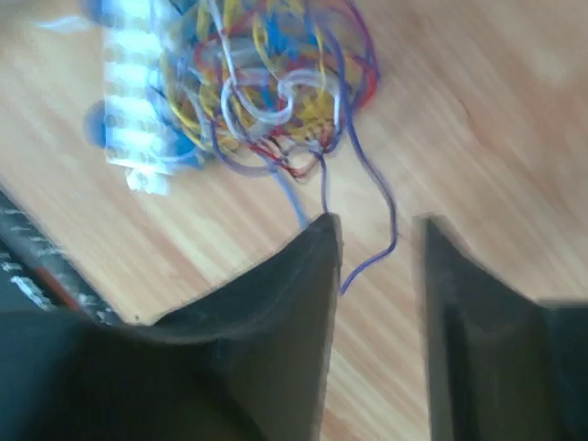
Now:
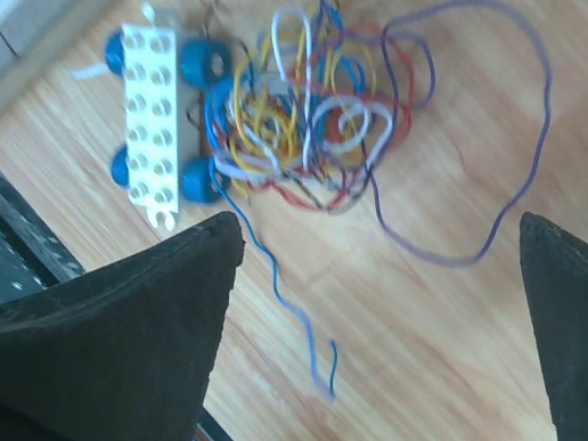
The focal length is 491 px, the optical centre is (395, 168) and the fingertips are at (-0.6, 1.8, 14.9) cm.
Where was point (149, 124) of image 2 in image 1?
[130, 78]
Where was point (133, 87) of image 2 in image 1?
[111, 35]
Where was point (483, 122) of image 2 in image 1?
[496, 86]
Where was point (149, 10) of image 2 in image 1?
out of view
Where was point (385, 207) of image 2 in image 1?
[386, 169]
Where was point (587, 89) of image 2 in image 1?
out of view
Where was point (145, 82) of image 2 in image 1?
[125, 30]
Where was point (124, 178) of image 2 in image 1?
[100, 137]
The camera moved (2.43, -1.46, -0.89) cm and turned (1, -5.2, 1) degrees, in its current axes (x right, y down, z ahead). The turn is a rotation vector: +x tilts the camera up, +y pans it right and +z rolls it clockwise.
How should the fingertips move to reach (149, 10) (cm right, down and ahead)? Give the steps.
In image 1: out of view, so can't triangulate
Depth by eye ~ 24.2 cm
Right of the camera = (x - centre x) * depth / focal length = (149 - 395) * 24.2 / 491 = -12.1 cm
Down from the camera = (y - centre y) * depth / focal length = (10 - 168) * 24.2 / 491 = -7.8 cm
Offset = (right, down, depth) - fingertips = (-12.1, -7.8, 24.2) - (-0.6, 1.8, 14.9) = (-11.5, -9.6, 9.3) cm
Is that point where the fingertips would close? no
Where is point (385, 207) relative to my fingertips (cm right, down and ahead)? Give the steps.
In image 1: (386, 169)
Lens distortion: small
Without the rotation = (386, 169) rotated by (-1, 5.2, -1) degrees = (431, 177)
Shift in x = 431 - 385 = 46 px
Pixels from centre = 431 - 395 = 36 px
Depth = (focal length * move right - pixels from centre * move ahead) / shift = (491 * 2.43 - 36 * (-0.89)) / 46 = (1193.13 - (-32.04)) / 46 = 1225.17 / 46 = 26.6 cm
Right of the camera = (x - centre x) * depth / focal length = (385 - 395) * 26.6 / 491 = -0.5 cm
Down from the camera = (y - centre y) * depth / focal length = (207 - 168) * 26.6 / 491 = 2.1 cm
Offset = (right, down, depth) - fingertips = (-0.5, 2.1, 26.6) - (-0.6, 1.8, 14.9) = (0.1, 0.3, 11.7) cm
Is that point where the fingertips would close? no
